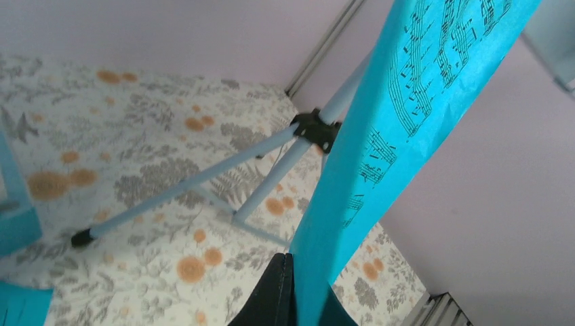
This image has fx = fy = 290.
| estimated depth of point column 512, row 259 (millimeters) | 632 |
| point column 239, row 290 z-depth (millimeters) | 442 |
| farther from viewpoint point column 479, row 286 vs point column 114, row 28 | point column 479, row 286 |
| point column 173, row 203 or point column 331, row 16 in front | point column 173, row 203 |
